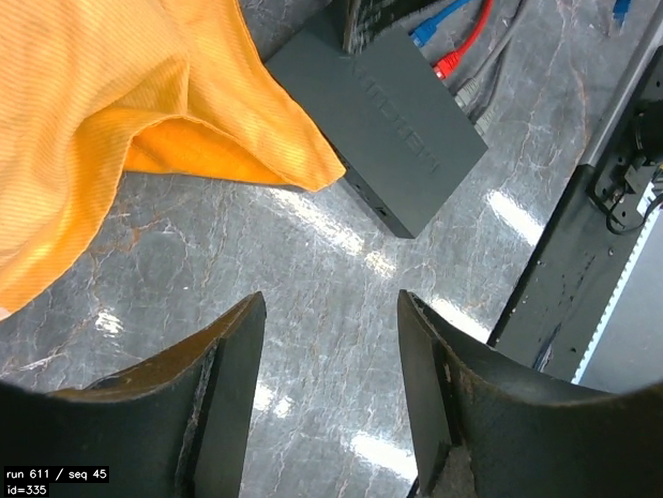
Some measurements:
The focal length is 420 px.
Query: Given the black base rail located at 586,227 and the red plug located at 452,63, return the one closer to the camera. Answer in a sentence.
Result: Of the black base rail located at 586,227 and the red plug located at 452,63, the lower depth value goes to the red plug.
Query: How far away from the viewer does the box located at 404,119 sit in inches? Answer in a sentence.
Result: Along the camera's viewing axis, the box located at 404,119 is 11.8 inches out.
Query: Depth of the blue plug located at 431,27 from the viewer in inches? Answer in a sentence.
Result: The camera sees the blue plug located at 431,27 at a depth of 12.4 inches.
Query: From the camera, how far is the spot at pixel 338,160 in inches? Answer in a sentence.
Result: From the viewpoint of this photo, the spot at pixel 338,160 is 11.4 inches away.
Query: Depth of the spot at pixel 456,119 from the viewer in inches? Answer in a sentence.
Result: The distance between the lens and the spot at pixel 456,119 is 12.6 inches.
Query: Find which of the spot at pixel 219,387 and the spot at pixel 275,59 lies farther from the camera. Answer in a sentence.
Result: In terms of distance to the camera, between the spot at pixel 219,387 and the spot at pixel 275,59 the larger belongs to the spot at pixel 275,59.
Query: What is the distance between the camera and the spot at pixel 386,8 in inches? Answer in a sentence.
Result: The spot at pixel 386,8 appears at a camera distance of 9.6 inches.
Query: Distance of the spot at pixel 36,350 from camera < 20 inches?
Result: Yes
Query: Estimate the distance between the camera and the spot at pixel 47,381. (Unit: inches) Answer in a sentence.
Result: From the lens, the spot at pixel 47,381 is about 9.7 inches away.
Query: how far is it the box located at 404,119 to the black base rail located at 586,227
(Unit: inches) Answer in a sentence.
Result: distance from the box located at 404,119 to the black base rail located at 586,227 is roughly 9.8 inches
